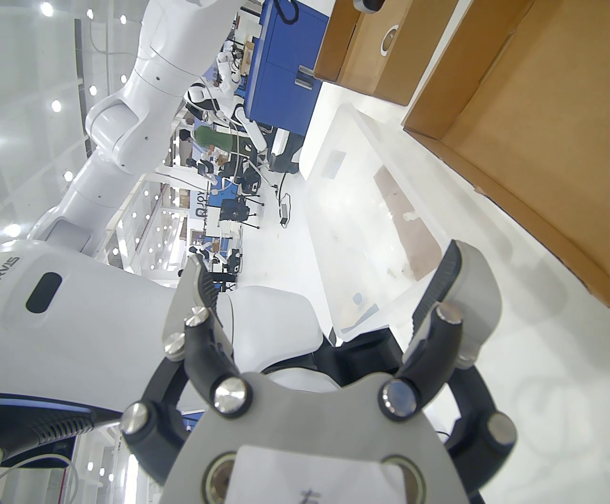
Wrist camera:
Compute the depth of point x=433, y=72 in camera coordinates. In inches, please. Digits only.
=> 9.2
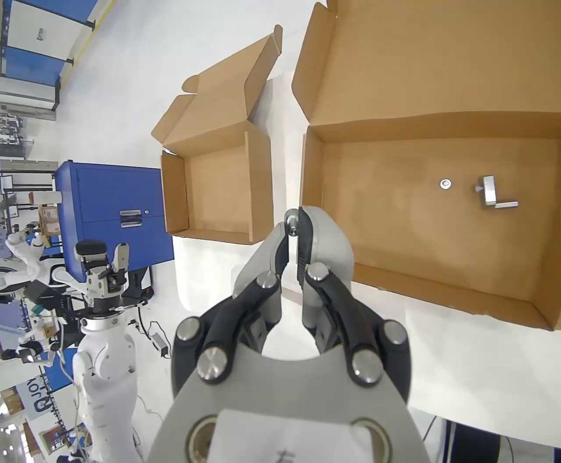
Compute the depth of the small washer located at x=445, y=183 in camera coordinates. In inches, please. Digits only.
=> 11.2
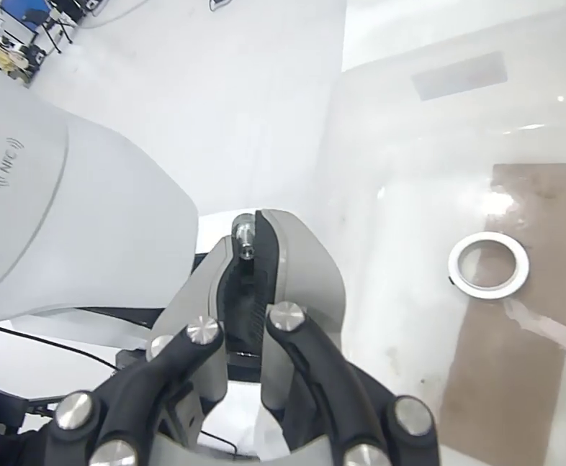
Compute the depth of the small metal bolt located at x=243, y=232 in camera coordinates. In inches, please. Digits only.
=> 4.9
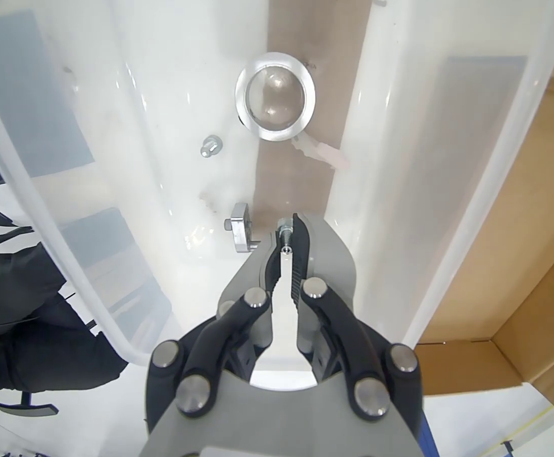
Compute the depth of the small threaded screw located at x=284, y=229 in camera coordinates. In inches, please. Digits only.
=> 5.0
